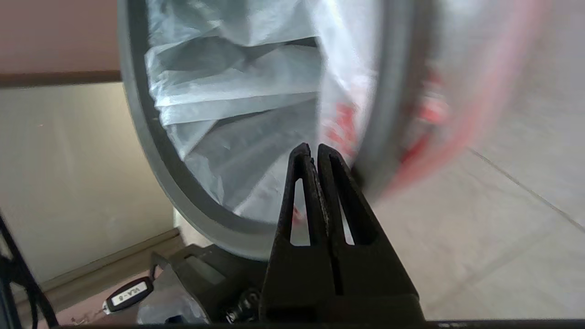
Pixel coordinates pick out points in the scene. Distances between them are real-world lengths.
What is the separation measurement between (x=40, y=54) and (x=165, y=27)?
0.368 metres

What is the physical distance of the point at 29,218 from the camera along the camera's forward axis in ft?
2.796

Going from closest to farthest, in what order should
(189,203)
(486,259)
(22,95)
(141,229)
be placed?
(189,203), (486,259), (22,95), (141,229)

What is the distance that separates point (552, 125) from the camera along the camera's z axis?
0.877 ft

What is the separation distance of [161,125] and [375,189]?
189 mm

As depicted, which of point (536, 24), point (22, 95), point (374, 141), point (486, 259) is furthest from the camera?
point (22, 95)

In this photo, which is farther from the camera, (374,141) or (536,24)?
(536,24)

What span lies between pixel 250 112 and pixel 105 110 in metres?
0.671

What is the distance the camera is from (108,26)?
0.479 m

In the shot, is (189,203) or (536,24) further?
(536,24)

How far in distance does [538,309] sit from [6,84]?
0.766 metres

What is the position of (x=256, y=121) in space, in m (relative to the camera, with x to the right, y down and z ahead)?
(-0.031, -0.035, 0.232)

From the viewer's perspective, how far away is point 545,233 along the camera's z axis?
0.968 feet

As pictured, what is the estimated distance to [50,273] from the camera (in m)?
1.041

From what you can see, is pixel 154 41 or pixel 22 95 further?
pixel 22 95

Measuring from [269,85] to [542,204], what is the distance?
290 millimetres

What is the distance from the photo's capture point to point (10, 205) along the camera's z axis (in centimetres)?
80.9

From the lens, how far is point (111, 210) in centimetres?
97.5

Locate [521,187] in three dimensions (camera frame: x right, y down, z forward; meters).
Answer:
(0.230, 0.022, 0.298)

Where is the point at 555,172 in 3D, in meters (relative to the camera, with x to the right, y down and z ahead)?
(0.245, 0.007, 0.275)

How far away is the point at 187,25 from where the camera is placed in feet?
0.742

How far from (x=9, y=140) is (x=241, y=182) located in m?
0.834

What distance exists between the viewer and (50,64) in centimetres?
46.2
